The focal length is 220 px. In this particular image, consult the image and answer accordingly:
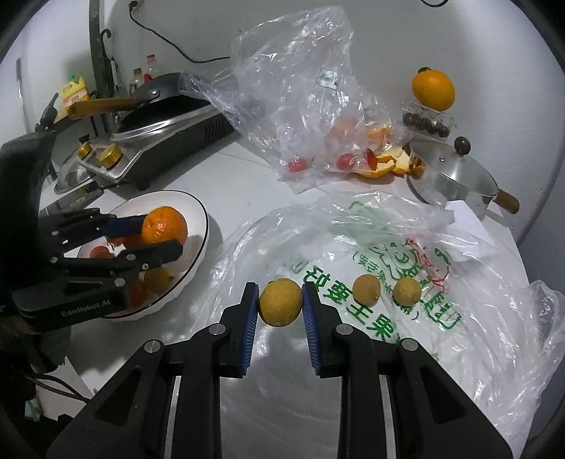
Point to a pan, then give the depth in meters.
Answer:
(167, 88), 0.374 meters

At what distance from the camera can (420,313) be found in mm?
158

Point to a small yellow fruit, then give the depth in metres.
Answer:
(281, 302), 0.105 metres

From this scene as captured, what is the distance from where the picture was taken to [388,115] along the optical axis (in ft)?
1.091

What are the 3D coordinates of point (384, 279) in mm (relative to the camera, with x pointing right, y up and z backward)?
(98, -45, -183)

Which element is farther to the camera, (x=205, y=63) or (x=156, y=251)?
(x=205, y=63)

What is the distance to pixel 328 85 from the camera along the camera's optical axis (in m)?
0.257

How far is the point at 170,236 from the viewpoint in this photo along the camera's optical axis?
0.538ft

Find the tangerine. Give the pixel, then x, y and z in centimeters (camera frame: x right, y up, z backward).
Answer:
[164, 226], at (-9.4, 0.4, -16.2)

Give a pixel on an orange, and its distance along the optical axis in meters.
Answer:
(433, 88), 0.268 meters

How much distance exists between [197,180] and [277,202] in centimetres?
14.4

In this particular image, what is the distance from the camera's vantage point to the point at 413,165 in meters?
0.278

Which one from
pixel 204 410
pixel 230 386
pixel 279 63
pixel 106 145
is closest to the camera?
pixel 204 410

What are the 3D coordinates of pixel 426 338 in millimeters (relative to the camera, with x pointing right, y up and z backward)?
(126, -93, -138)

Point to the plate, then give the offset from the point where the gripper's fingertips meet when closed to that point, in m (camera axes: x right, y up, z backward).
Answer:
(198, 247), offset (-0.075, 0.021, -0.058)

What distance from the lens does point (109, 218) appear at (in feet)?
0.505

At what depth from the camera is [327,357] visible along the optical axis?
6.6cm

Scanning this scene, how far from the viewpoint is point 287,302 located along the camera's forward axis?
0.106m

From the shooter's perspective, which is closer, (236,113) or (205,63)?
(236,113)

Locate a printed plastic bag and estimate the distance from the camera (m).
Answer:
(335, 268), 0.201 m

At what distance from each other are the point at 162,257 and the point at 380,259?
0.635 feet

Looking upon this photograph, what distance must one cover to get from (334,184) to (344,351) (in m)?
0.268

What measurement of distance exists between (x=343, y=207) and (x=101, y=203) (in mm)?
406
